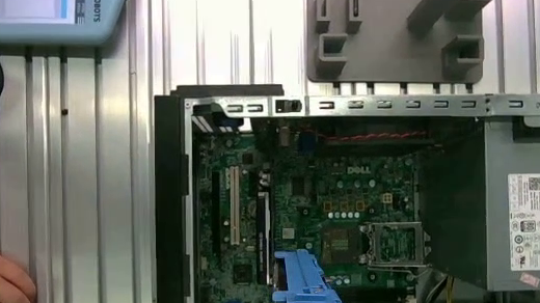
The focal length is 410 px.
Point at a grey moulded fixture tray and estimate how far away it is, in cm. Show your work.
Position in the image: (395, 7)
Opposite edges: (307, 12), (480, 12)
Apparent size = 480 − 307 = 173 px
Actual size ≈ 20.1 cm
Depth = focal length × actual size ÷ apparent size = 410 × 20.1 ÷ 173 = 47.6 cm
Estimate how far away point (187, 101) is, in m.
0.311
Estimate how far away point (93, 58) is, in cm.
48.0
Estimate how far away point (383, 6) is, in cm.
48.1
